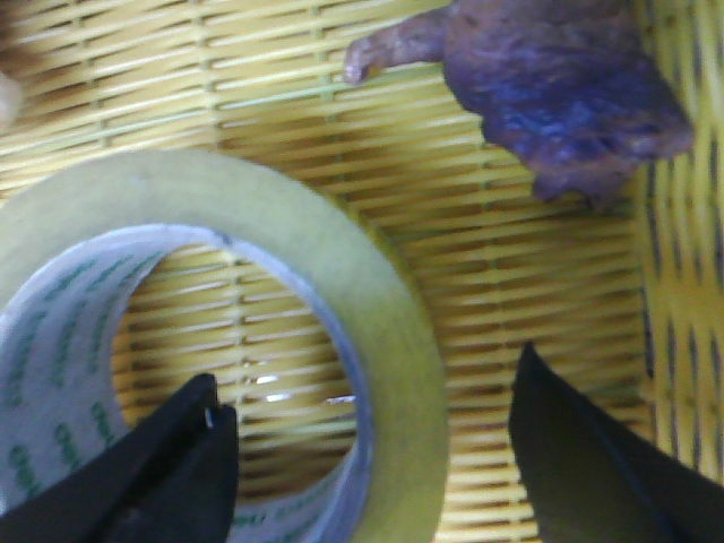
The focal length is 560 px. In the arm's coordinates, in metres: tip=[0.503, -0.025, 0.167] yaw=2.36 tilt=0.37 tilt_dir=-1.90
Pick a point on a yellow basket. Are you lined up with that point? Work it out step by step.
Yellow basket: at (614, 294)
Where the gripper would land: (372, 411)
Offset right in the image ≈ 0.057 m
Offset up in the image ≈ 0.020 m
Image right, in the arm's axes = (cos(yaw), sin(yaw)) = (cos(2.36), sin(2.36)) = (-0.710, 0.704)
Image up, in the arm's axes = (-sin(yaw), cos(yaw)) = (-0.704, -0.710)
Move = offset right × image right + offset up × image up = 0.057 × (-0.710, 0.704) + 0.020 × (-0.704, -0.710) = (-0.055, 0.026) m
New position = tip + move = (0.503, -0.025) + (-0.055, 0.026) = (0.448, 0.001) m
Length of the move = √((-0.055)² + 0.026²) = 0.061 m
Lined up (within 0.02 m)? 0.061 ≥ 0.02, so no
